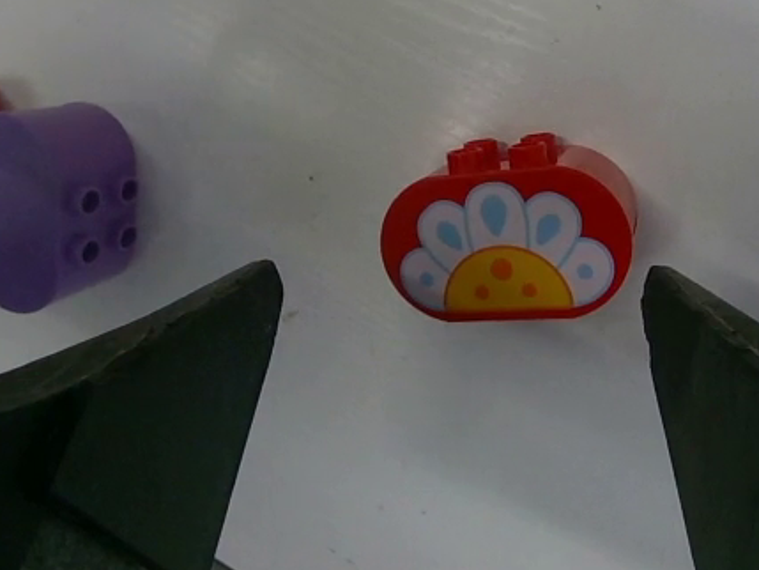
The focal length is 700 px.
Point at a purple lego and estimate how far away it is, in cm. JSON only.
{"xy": [46, 176], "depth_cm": 20.1}
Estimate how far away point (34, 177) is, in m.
0.202
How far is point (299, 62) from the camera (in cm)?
20.7
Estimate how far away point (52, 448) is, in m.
0.073
